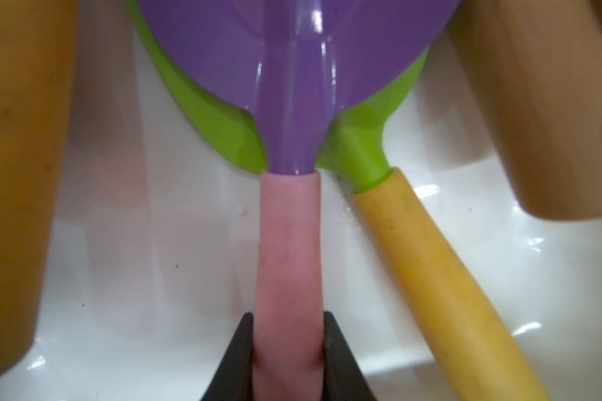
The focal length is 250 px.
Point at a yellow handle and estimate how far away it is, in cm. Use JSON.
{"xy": [477, 352], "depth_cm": 6.9}
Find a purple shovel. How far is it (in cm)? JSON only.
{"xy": [257, 38], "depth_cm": 6.7}
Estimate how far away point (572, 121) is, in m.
0.049
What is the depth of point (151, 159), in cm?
8.3
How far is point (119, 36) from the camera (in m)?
0.073
